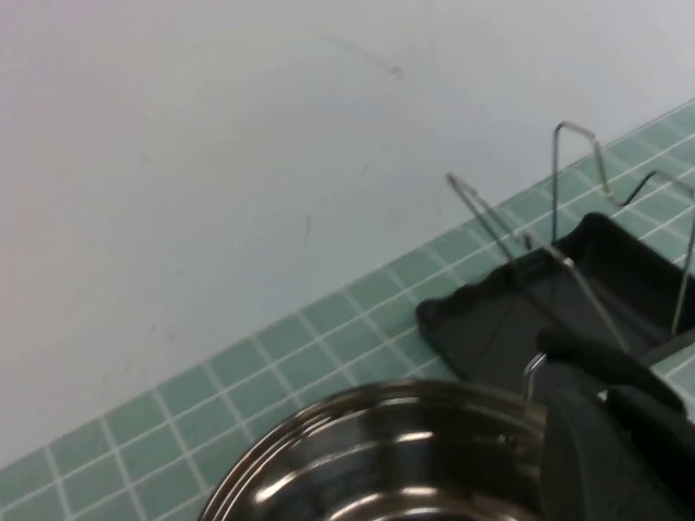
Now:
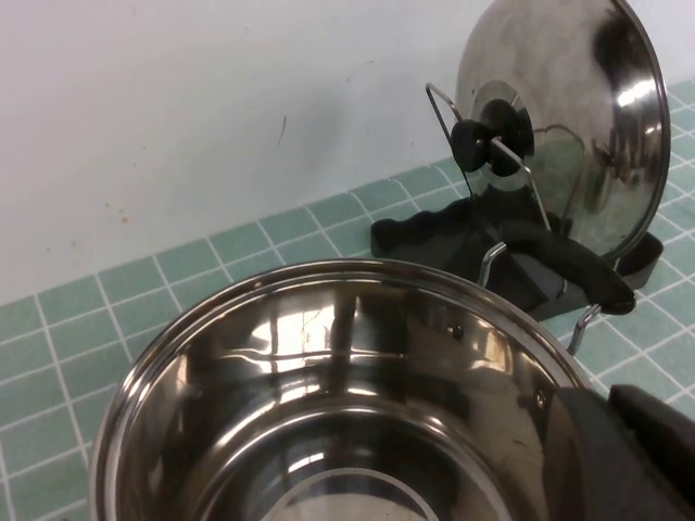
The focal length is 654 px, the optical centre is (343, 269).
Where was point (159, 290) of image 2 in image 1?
[215, 397]
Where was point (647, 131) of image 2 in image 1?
moved
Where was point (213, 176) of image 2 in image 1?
[253, 280]
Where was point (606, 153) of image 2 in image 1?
moved
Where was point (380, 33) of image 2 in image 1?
[395, 123]
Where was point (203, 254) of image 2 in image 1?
[252, 354]
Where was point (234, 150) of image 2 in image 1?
[269, 253]
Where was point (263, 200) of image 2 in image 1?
[303, 291]
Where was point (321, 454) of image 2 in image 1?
out of view
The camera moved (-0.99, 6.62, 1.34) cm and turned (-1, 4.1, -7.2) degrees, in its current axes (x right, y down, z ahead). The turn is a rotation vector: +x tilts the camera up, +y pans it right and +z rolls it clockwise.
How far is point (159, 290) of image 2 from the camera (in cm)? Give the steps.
In image 1: (215, 397)
Lens distortion: small
With the camera's turn undone = (215, 397) rotated by (1, -4.1, 7.2) degrees = (152, 367)
Disparity in y = 367 − 290 = 77 px
Pixels from centre = 367 − 269 = 98 px
Depth = (focal length × move down − pixels from centre × move ahead) ÷ disparity = (654 × 6.62 − 98 × 1.34) ÷ 77 = (4329.48 − 131.32) ÷ 77 = 4198.16 ÷ 77 = 54.5 cm
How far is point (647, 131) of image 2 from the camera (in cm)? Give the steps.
In image 1: it moved, so can't triangulate
Estimated depth ≈ 39.0 cm
